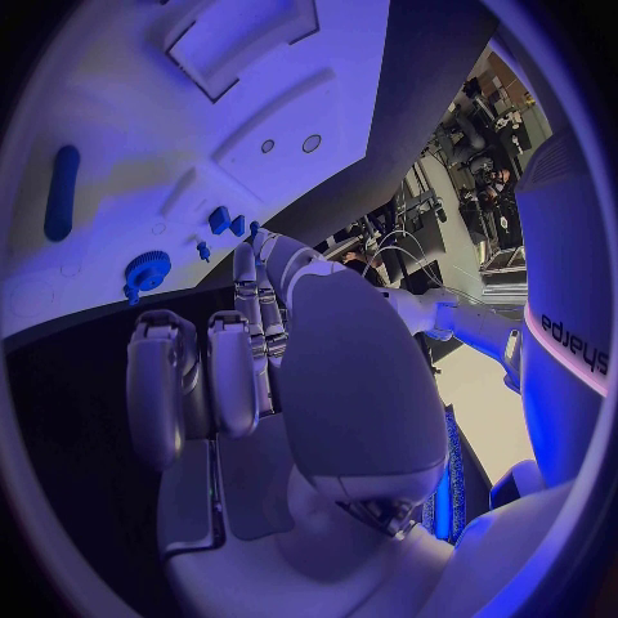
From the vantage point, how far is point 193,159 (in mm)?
101

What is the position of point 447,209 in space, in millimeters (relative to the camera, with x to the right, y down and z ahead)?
(2260, -1255, 2014)

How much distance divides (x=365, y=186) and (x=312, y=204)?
144 millimetres

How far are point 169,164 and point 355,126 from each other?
0.632 ft

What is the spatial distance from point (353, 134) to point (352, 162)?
6.7cm

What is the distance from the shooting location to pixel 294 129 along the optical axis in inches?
4.83

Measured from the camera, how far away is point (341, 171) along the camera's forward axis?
0.805ft

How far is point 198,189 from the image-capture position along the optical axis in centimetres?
13.1

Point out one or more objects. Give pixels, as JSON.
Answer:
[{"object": "blue peg", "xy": [61, 193]}]

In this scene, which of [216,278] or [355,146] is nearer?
[355,146]

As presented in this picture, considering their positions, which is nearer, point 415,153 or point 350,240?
point 415,153

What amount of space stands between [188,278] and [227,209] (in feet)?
0.577

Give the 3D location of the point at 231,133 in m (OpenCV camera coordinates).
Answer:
(-0.056, -0.109, 0.102)

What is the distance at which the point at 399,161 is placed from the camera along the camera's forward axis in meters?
0.294

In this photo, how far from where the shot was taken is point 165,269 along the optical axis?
179 millimetres

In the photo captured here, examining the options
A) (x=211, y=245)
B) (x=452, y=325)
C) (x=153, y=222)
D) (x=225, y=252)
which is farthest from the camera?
(x=452, y=325)

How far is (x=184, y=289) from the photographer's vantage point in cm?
31.3

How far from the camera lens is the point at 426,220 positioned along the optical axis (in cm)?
118.5
